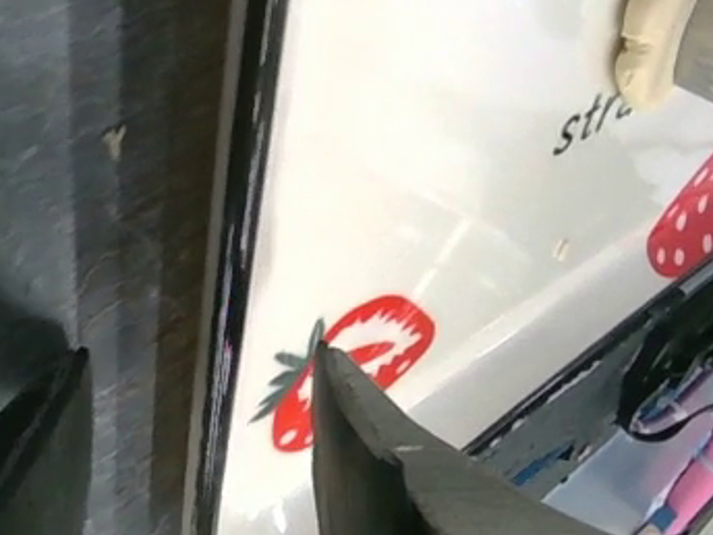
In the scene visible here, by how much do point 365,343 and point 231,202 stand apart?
0.09 metres

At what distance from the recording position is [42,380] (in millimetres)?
120

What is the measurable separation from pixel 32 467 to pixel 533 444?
35.0cm

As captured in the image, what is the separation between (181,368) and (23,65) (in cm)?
8.0

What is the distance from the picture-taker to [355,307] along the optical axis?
0.20 meters

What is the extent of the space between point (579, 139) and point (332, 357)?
0.12m

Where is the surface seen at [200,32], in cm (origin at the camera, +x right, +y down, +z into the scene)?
(-2.2, -3.3, 12.3)

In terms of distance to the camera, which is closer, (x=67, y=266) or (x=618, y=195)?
(x=67, y=266)

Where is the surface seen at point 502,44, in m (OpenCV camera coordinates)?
(0.028, -0.044, 0.184)

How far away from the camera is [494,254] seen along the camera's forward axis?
247mm

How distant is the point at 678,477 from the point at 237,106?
38.12 inches

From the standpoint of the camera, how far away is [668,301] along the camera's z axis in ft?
1.47

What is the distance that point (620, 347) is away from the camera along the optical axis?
42.7 cm

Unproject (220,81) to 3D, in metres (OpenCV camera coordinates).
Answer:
(-0.021, -0.028, 0.132)

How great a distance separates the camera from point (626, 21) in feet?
0.71

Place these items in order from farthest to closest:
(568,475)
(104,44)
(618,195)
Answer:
(568,475) > (618,195) > (104,44)

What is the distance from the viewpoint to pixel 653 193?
0.32 meters

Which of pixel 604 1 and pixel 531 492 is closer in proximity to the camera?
pixel 604 1

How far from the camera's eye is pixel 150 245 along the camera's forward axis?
0.466 feet

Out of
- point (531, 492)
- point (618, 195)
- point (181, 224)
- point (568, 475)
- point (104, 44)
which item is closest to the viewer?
point (104, 44)

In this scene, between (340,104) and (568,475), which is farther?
(568,475)

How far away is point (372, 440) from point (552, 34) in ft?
0.41

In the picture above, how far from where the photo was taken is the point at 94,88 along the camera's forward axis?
0.375ft
